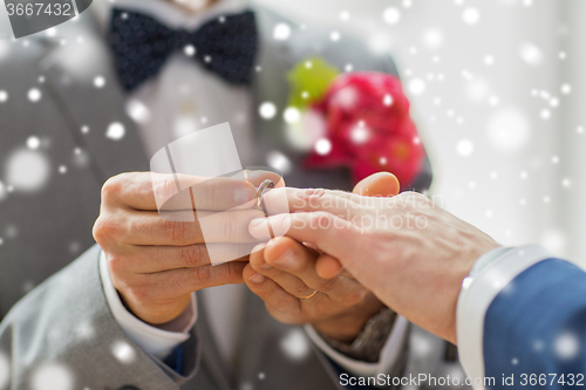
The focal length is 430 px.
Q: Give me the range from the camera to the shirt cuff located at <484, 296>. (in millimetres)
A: Roughly 253 mm from the viewpoint.
